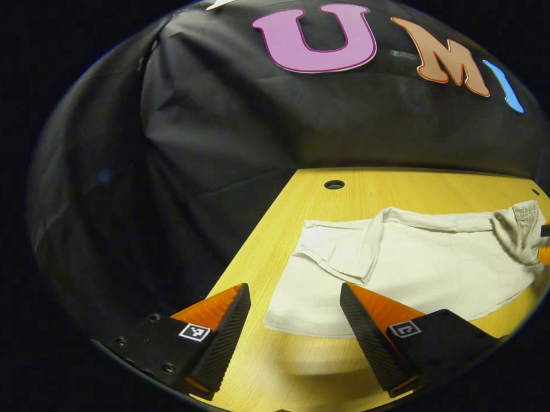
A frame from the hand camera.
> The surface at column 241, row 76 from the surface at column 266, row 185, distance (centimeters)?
Approximately 41.6 cm
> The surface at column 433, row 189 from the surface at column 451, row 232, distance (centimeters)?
Approximately 18.6 cm
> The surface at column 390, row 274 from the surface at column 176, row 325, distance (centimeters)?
Approximately 23.7 cm
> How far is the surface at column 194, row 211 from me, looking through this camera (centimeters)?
Approximately 76.1 cm
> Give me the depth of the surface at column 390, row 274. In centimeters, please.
Approximately 18.7 cm
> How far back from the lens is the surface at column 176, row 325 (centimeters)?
Approximately 6.7 cm
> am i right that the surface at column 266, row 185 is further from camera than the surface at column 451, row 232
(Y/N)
Y
